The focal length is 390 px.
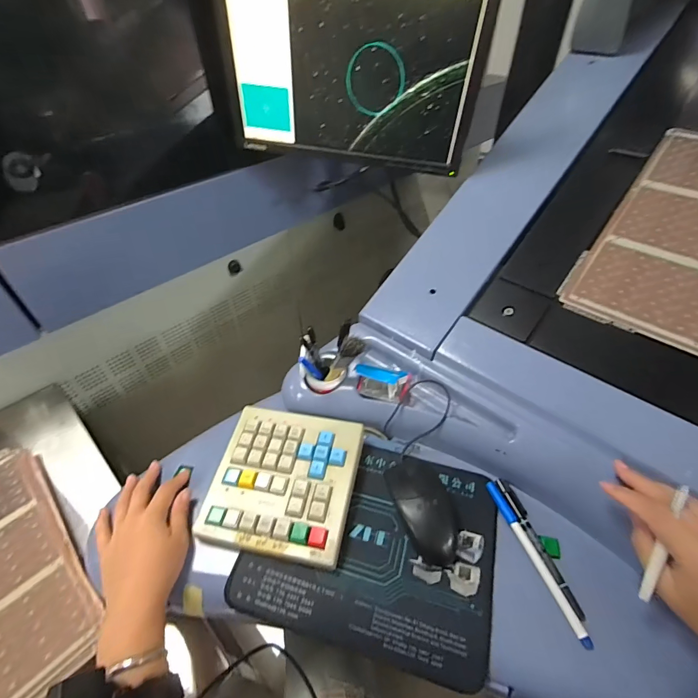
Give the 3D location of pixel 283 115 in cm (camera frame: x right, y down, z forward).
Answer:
(-10.4, -37.2, 61.6)

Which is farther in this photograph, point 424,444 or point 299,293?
point 299,293

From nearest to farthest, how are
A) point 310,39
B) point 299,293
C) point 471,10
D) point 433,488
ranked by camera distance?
point 433,488
point 471,10
point 310,39
point 299,293

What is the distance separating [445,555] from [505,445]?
0.450 ft

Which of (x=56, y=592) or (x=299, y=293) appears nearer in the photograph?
(x=56, y=592)

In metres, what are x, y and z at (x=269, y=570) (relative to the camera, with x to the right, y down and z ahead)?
(-0.082, 0.229, 0.400)

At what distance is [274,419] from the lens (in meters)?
0.494

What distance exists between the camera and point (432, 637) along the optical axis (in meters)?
0.362

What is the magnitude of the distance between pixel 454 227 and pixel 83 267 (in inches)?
23.89

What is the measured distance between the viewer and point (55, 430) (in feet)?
2.173

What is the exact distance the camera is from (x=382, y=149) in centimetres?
61.7

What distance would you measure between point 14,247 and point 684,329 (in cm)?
87.3

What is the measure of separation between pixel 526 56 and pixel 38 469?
1.350 metres

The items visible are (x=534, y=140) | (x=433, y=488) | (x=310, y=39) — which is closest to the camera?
(x=433, y=488)

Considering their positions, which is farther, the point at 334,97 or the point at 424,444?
the point at 334,97

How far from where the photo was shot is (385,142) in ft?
1.997

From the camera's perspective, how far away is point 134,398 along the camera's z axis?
89.3cm

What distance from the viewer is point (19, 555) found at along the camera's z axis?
0.503 m

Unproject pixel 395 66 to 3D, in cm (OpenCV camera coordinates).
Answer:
(6.5, -39.4, 54.1)

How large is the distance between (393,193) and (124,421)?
795 mm

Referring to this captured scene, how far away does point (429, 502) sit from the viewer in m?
0.413

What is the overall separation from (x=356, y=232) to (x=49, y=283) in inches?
29.57

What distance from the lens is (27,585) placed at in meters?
0.477
